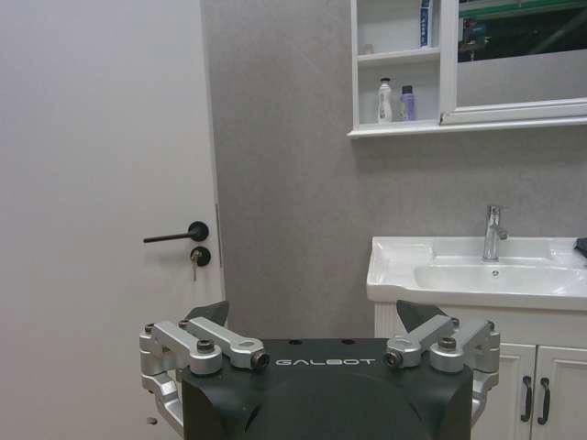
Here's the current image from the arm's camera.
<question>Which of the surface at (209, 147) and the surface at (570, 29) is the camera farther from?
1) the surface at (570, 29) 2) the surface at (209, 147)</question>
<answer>1) the surface at (570, 29)</answer>
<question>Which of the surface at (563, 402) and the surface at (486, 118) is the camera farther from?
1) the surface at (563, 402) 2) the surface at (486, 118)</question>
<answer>2) the surface at (486, 118)</answer>
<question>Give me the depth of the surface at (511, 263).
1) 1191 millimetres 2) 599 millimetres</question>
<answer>1) 1191 millimetres</answer>
